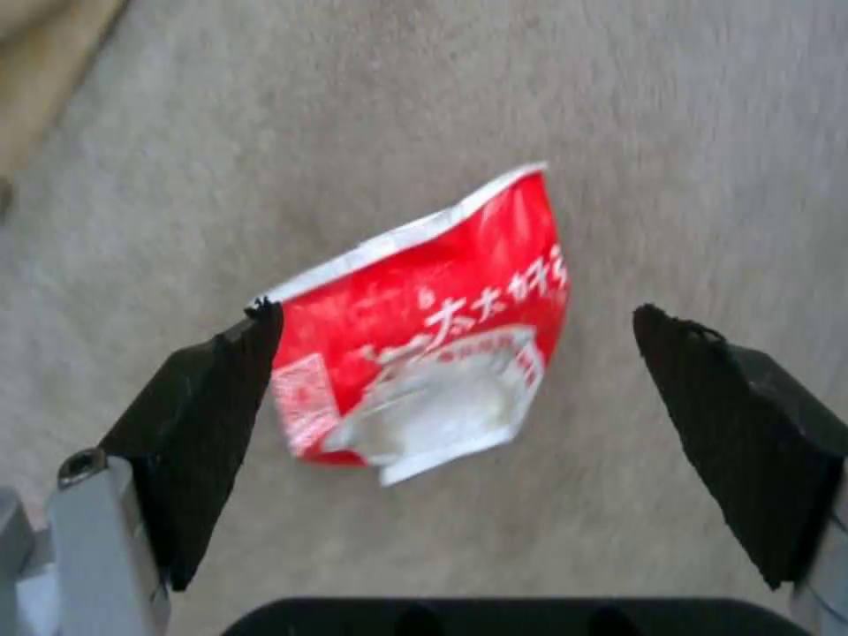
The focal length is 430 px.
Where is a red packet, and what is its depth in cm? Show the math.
Position in the image: (424, 354)
Edge pixels: (273, 393), (570, 283)
Apparent size = sqrt((570 - 273)**2 + (393 - 283)**2) = 317 px
Real size ~ 15.2 cm
Distance from the camera = focal length * real size / apparent size = 430 * 15.2 / 317 = 20.6 cm
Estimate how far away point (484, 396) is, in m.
0.209
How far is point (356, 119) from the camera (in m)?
0.238
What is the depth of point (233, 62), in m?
0.240
